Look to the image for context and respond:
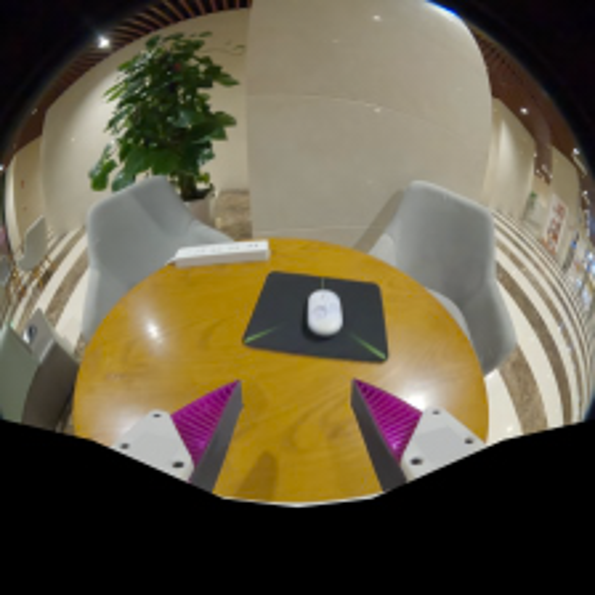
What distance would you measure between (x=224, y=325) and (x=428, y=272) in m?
0.972

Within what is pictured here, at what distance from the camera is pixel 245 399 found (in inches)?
12.18

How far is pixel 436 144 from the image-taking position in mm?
813

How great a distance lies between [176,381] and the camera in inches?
12.62

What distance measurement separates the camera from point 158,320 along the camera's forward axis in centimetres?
40.7

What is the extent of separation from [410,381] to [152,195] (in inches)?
47.36

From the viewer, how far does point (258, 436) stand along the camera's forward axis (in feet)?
0.887

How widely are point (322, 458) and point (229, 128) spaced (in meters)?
3.643

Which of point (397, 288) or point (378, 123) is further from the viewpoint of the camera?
point (378, 123)

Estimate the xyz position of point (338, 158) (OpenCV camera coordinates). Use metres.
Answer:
(0.171, -0.580, 0.840)

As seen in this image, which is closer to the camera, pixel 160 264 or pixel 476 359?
pixel 476 359

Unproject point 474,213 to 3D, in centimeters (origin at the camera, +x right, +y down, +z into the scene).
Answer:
(80.2, -37.7, 77.3)

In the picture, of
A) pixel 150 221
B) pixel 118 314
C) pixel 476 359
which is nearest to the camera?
pixel 476 359

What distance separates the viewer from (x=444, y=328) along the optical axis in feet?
1.340

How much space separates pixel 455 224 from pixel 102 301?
1.522m

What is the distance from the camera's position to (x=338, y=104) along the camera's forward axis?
671mm

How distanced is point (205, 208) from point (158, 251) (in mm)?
805

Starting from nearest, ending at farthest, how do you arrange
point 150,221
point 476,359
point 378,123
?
point 476,359, point 378,123, point 150,221

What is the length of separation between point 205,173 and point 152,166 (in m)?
0.602

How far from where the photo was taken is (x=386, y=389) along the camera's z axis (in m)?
0.322

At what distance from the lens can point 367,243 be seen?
1.172 metres

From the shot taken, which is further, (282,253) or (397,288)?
(282,253)

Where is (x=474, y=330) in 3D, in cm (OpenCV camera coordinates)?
(75.1, 14.5, 76.9)
